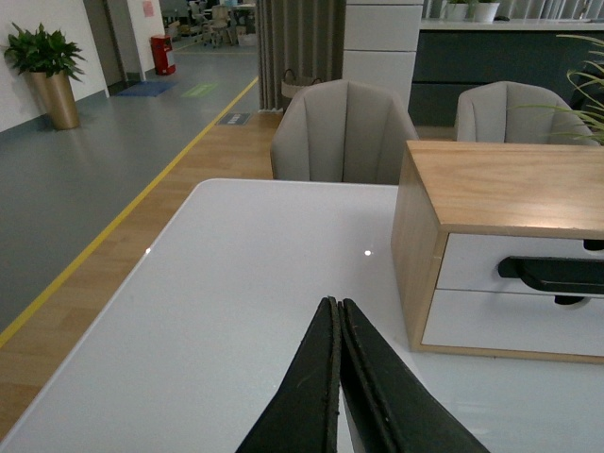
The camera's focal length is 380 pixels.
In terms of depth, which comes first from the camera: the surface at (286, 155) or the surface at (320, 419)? The surface at (320, 419)
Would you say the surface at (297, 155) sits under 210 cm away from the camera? Yep
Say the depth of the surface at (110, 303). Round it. 60 cm
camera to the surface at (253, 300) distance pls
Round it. 62 cm
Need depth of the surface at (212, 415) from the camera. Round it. 45 cm
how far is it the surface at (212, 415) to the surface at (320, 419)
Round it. 44 cm
